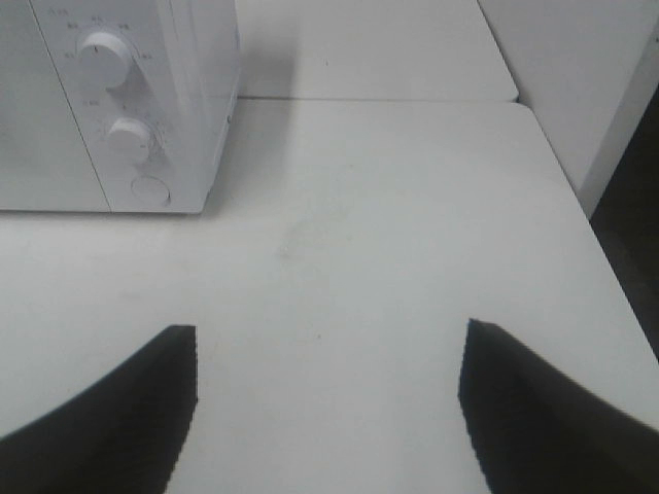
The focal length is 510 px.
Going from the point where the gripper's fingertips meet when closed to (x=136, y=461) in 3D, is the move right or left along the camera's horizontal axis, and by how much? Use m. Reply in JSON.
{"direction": "left", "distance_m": 0.032}

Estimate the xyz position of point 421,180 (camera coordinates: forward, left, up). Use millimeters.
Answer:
(591, -106, 53)

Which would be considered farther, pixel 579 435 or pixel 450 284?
pixel 450 284

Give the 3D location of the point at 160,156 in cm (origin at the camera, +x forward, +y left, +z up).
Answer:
(47.4, 15.6, 6.4)

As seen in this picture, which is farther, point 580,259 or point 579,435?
point 580,259

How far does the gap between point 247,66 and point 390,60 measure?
21.6cm

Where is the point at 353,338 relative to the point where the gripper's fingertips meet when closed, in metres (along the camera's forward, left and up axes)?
(0.323, -0.020, -0.065)

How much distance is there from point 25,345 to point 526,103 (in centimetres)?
65.7

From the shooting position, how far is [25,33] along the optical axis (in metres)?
0.40

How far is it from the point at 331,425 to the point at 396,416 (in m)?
0.05

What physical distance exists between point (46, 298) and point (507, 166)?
0.51 meters

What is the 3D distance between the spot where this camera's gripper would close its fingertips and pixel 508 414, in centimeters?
4.1

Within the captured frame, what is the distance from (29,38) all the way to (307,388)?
0.35m

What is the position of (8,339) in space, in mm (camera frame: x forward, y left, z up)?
(439, 272, -95)

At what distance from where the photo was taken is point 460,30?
855mm

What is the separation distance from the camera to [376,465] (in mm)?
369

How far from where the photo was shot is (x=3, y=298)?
0.47 metres

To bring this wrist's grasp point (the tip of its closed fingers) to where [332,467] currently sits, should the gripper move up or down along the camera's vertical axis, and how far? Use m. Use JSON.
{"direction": "down", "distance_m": 0.140}

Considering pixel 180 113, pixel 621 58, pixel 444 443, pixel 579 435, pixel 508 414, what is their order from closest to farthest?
pixel 579 435, pixel 508 414, pixel 444 443, pixel 180 113, pixel 621 58

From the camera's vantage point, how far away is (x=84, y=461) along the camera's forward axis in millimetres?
67

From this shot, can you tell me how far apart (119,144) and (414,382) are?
318 mm

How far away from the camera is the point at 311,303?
468 millimetres

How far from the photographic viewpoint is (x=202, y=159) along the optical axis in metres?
0.51

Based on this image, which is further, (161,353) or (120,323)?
(120,323)

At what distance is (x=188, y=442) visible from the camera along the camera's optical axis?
38.0 centimetres

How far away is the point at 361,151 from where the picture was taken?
0.63m

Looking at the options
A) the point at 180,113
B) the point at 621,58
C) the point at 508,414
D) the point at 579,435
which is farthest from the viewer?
the point at 621,58
